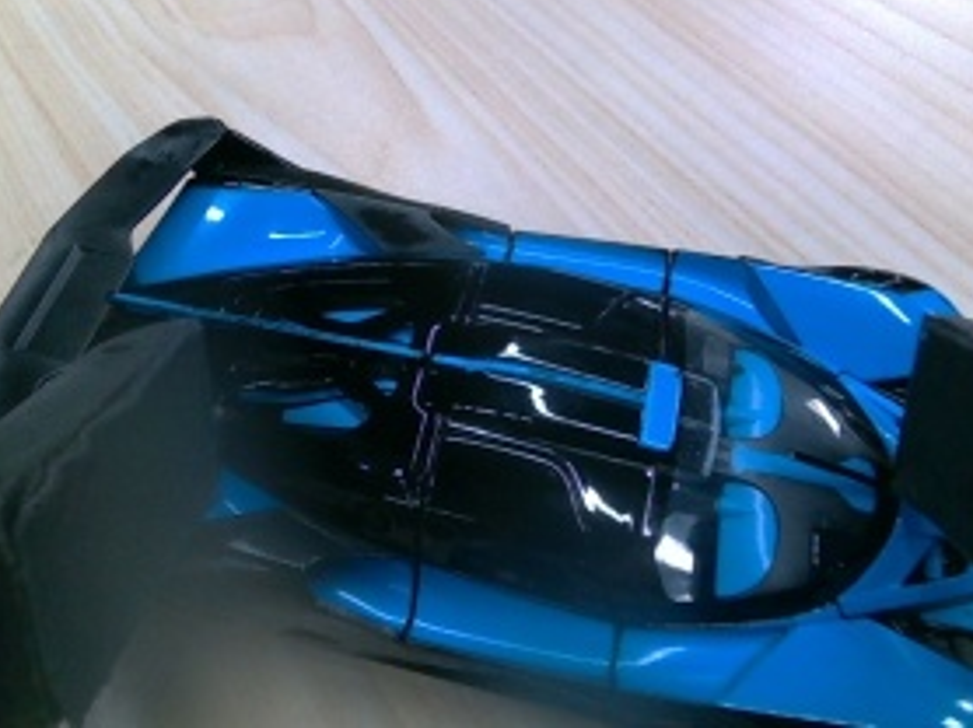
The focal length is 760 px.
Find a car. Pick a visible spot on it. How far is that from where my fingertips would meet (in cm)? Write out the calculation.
Where the fingertips would meet: pixel (544, 365), depth ≈ 11.2 cm
Car: pixel (565, 425), depth ≈ 8.9 cm
Forward = object depth − fingertip depth = 8.9 − 11.2 = -2.3 cm
Right of the fingertips ≈ 0.1 cm
Down from the fingertips ≈ 0.5 cm
Total distance = √(forward² + right² + down²) = √((-2.3)² + 0.1² + 0.5²) = 2.4 cm
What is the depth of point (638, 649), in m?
0.09
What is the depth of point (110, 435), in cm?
6.1
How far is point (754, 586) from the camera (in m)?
0.09
